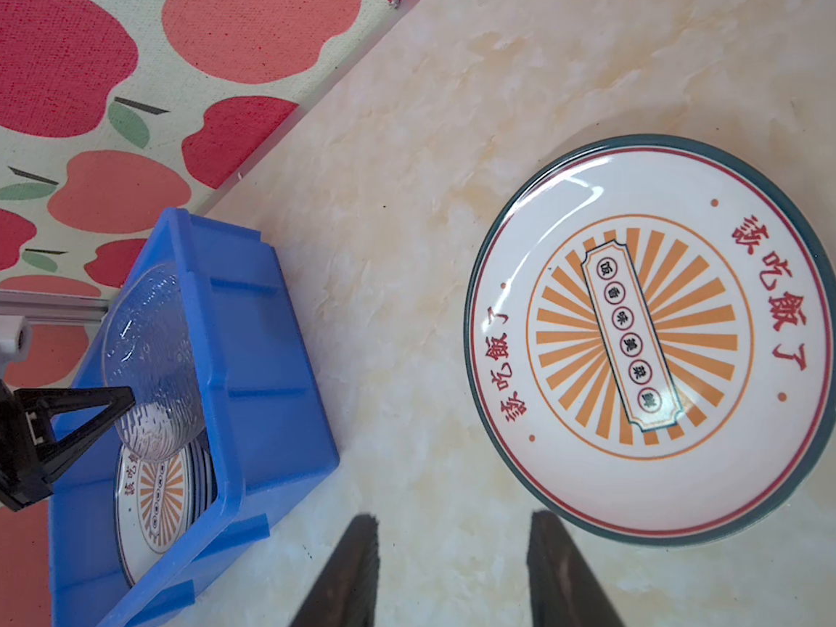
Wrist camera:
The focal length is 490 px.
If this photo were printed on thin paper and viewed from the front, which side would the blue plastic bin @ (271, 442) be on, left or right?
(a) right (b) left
(b) left
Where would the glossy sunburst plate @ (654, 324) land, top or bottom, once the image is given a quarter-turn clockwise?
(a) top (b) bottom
(b) bottom
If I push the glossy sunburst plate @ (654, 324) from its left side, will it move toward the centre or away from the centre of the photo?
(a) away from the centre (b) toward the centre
(a) away from the centre
